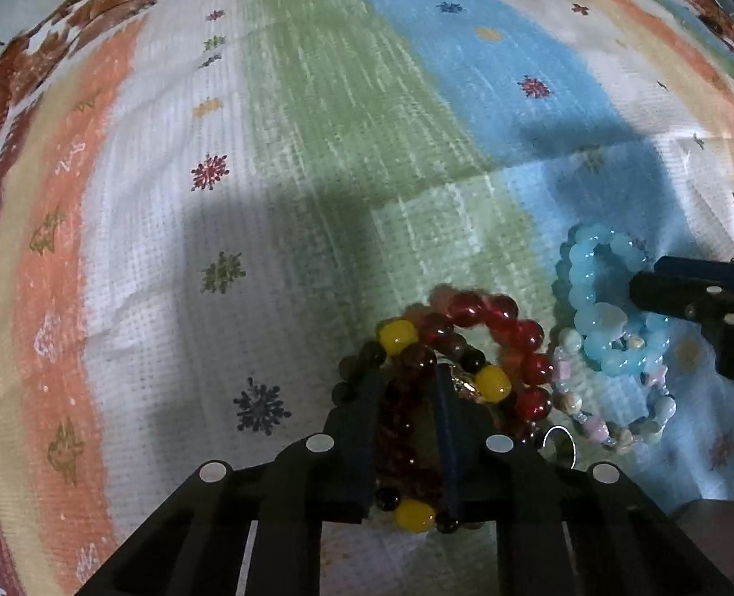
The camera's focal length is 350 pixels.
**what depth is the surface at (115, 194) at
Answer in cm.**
16.2 centimeters

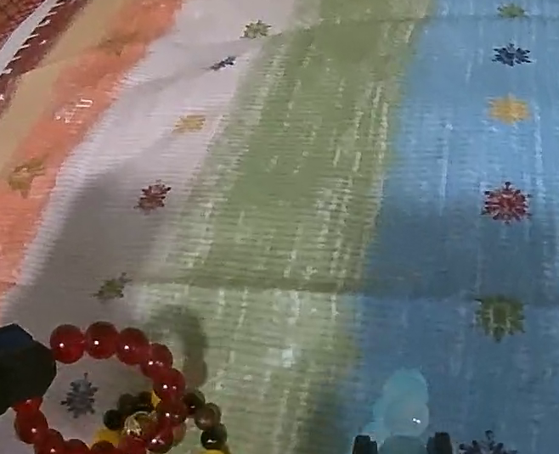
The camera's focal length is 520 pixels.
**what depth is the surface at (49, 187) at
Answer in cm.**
34.6 centimeters

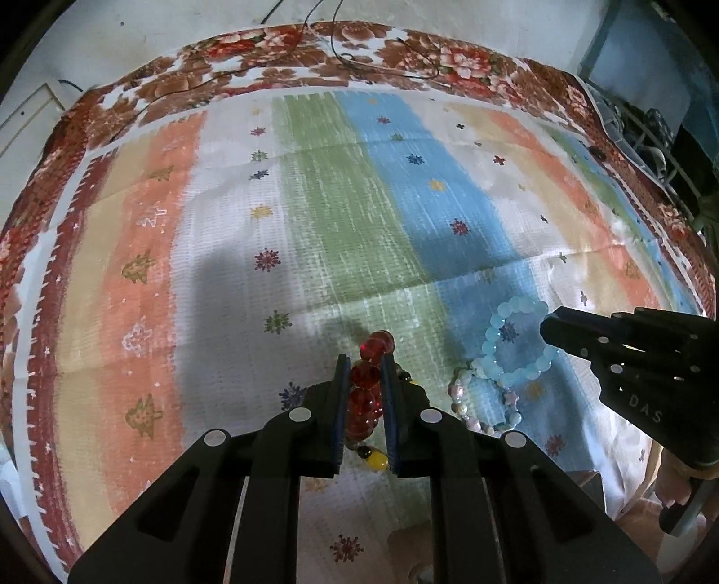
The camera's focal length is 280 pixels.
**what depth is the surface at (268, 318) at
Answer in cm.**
20.2 centimeters

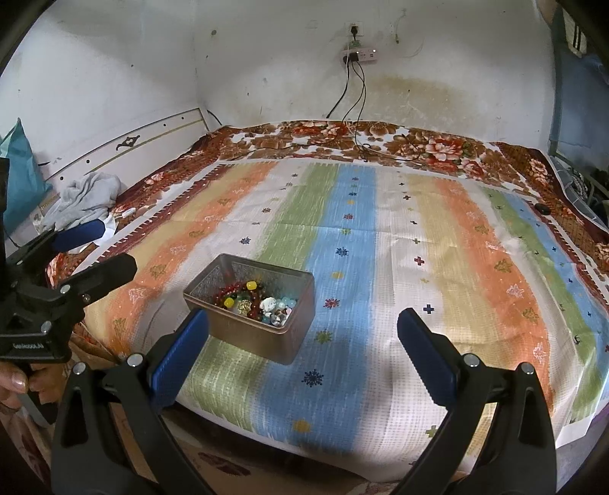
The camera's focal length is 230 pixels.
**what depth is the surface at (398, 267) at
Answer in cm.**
36.9 centimeters

